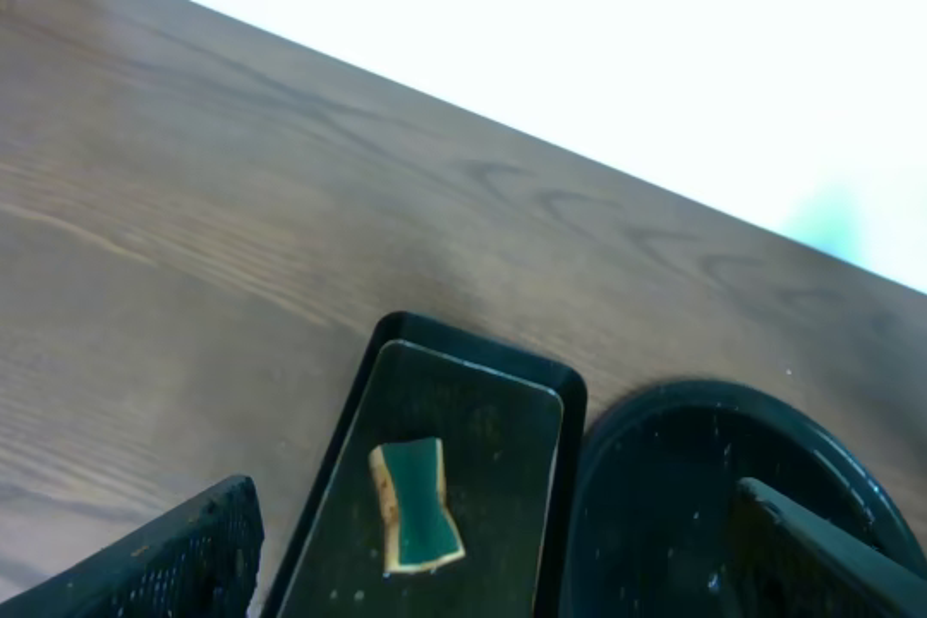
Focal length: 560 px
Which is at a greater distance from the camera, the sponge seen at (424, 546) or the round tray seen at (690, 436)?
The round tray.

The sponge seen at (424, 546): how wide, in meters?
0.046m wide.

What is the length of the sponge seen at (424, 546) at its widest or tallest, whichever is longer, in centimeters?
It's about 8.8cm long.

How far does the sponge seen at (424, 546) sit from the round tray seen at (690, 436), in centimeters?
That's roughly 27.2cm.

